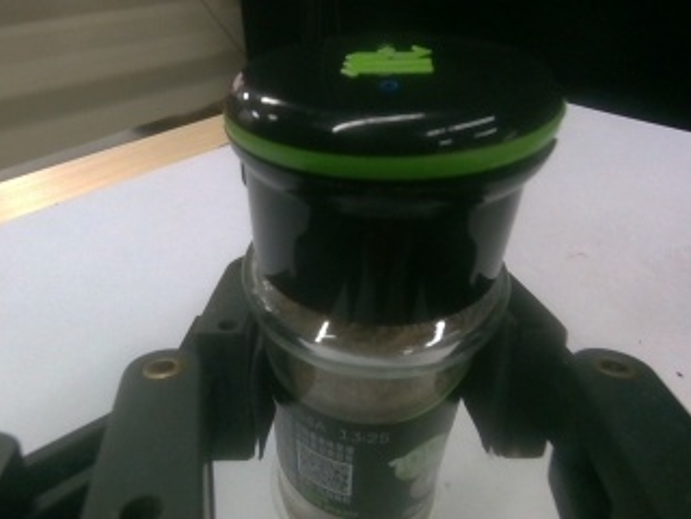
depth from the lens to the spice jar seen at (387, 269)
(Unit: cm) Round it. ~5 centimeters
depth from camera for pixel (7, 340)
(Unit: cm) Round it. ~18 centimeters
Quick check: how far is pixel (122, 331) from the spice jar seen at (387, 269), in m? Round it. ~0.17 meters
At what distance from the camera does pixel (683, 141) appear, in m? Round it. ~0.37 meters
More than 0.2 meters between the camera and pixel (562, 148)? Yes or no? Yes
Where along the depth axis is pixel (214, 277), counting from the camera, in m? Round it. ~0.22 meters
